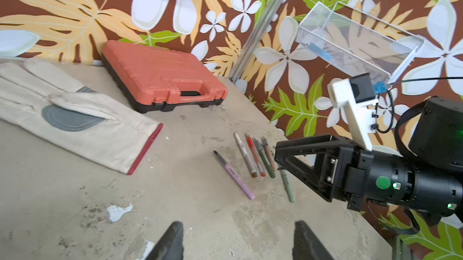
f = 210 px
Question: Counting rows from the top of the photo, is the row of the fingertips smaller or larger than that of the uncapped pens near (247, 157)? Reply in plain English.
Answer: The row number is larger for the fingertips.

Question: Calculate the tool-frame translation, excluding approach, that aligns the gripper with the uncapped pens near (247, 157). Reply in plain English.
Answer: In the gripper's own frame, pointing the fingers straight at the uncapped pens near (247, 157) calls for a shift of 2.0 cm to the right and 22.6 cm down.

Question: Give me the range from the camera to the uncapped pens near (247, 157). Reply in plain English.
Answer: The distance from the camera to the uncapped pens near (247, 157) comes out to 50.1 cm.

